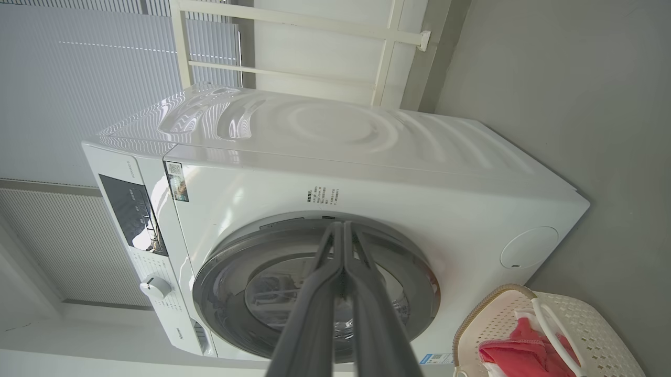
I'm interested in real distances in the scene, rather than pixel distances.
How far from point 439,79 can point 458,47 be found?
127 millimetres

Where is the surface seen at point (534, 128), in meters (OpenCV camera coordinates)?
(0.466, -0.191, 0.585)

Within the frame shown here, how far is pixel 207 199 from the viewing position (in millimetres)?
398

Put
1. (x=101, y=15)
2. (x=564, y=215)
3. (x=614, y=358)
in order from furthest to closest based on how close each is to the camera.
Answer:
(x=101, y=15) → (x=564, y=215) → (x=614, y=358)

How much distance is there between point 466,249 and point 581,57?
44.4 centimetres

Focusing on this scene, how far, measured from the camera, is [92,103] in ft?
4.068

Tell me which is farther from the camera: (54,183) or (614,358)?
(54,183)

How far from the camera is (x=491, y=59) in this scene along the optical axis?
754 millimetres

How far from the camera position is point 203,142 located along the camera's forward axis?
424 mm

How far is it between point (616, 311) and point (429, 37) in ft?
3.521

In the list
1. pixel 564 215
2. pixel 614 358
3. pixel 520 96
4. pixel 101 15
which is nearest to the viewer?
pixel 614 358

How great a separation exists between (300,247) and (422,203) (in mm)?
211

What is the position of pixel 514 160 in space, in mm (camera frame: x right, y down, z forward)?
(397, -109, 559)

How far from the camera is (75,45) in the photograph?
1091mm

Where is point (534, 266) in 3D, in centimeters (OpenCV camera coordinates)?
(39.6, 11.3, 49.6)

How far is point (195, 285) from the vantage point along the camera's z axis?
17.72 inches

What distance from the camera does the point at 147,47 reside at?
1145mm

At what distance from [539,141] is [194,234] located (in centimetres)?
74.3

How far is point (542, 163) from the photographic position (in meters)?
0.552

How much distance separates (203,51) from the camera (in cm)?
114.9

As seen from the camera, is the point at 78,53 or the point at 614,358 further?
the point at 78,53

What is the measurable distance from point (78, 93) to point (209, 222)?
1428 mm
